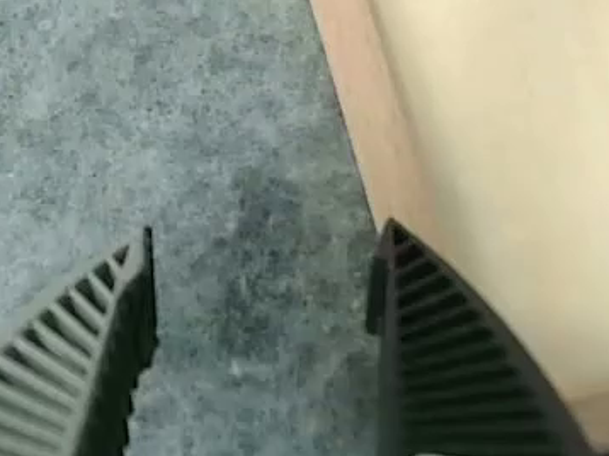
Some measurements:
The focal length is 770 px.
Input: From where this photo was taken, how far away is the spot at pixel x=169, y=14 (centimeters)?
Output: The spot at pixel x=169, y=14 sits about 14.5 cm away.
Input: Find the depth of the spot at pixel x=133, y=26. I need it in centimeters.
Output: Estimated at 14.4 cm.
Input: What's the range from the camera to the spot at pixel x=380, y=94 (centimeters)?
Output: That's 14.0 cm.
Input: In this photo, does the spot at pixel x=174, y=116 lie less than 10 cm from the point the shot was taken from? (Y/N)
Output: N
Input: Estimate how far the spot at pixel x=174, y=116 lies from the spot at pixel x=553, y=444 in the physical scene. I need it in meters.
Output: ~0.087 m
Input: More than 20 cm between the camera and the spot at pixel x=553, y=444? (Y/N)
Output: N
